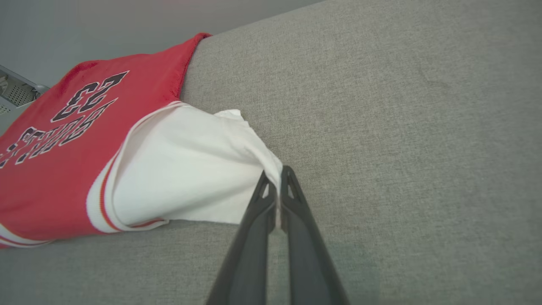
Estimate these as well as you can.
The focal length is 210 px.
What distance separates the point at (493, 231) from the camera? Report lengths in inches. Reply in plain English.
4.5 inches or so.
What distance separates the point at (136, 83) from the camera? Report lengths in inches. Reply in plain English.
8.8 inches or so.
What distance separates the point at (252, 55) from the camera? Report lengths in inches. Reply in plain English.
8.6 inches or so.
What distance separates the point at (293, 159) from the camera? Report lengths in inches. Reply in plain English.
6.2 inches or so.
What distance separates the point at (400, 20) from the camera? Report lengths in inches. Reply in plain English.
7.5 inches or so.
What distance separates the point at (455, 164) from the camera? Report lengths in inches. Reply in plain English.
5.2 inches or so.
What distance is the point at (158, 115) from the camera at? Report lengths in inches. Reply in plain English.
Looks like 6.2 inches.
